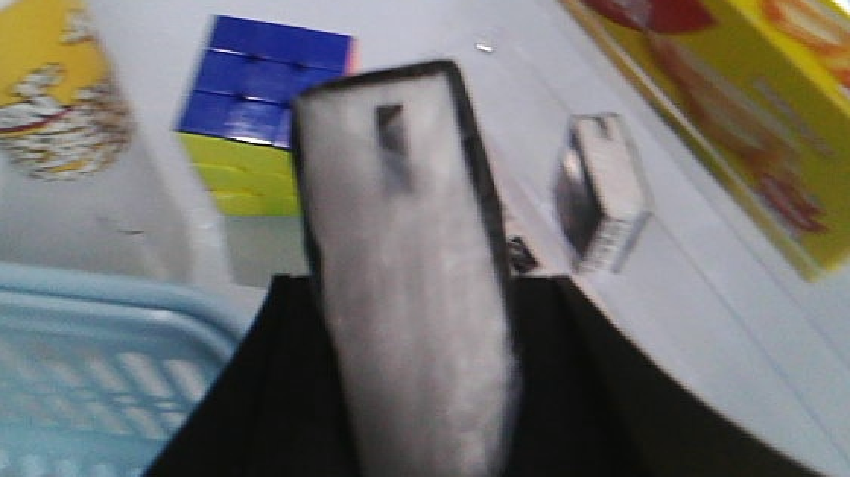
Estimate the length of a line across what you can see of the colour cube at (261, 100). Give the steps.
Physical size ≈ 12.7 cm
Edge pixels: (223, 213), (287, 26)
Size in pixels = √((287 - 223)² + (213 - 26)²) = 198 px
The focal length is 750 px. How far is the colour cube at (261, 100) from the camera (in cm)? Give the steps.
Depth = focal length · physical size / size in pixels = 750 · 12.7 / 198 = 48.1 cm
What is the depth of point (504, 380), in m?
0.087
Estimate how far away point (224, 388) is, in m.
0.091
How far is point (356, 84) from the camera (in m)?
0.100
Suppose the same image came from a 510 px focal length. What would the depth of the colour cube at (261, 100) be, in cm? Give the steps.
Depth = focal length · physical size / size in pixels = 510 · 12.7 / 198 = 32.7 cm
